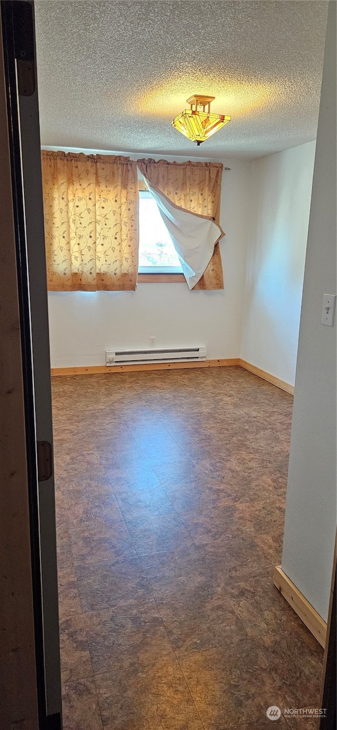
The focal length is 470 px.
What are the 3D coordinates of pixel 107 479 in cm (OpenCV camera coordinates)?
(-39, 72, 299)

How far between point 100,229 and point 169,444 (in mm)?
2541

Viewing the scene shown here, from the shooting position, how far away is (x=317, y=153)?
5.44ft

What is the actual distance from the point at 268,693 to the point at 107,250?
4.23 metres

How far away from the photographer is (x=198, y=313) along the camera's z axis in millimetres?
5488

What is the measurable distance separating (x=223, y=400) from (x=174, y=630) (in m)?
2.84

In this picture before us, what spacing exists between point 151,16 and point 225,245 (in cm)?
362

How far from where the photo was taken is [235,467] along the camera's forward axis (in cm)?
315

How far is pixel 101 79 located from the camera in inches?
101

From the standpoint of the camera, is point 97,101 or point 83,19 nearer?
point 83,19

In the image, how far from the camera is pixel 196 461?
128 inches

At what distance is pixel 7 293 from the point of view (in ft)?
2.93

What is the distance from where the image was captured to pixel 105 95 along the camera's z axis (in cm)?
285

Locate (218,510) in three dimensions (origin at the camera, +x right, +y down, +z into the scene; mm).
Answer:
(280, 817, 2650)

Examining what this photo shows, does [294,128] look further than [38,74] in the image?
Yes

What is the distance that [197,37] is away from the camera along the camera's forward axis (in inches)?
80.5

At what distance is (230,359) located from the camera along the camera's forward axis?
19.0 ft

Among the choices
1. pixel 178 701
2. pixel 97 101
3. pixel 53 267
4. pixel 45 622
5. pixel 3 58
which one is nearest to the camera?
pixel 3 58

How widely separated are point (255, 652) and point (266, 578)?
42cm

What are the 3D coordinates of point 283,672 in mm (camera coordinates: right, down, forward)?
(400, 1073, 1643)

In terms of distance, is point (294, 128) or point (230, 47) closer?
point (230, 47)

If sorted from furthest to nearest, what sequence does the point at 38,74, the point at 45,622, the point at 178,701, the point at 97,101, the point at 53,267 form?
the point at 53,267, the point at 97,101, the point at 38,74, the point at 178,701, the point at 45,622

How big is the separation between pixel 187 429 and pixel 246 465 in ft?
2.45
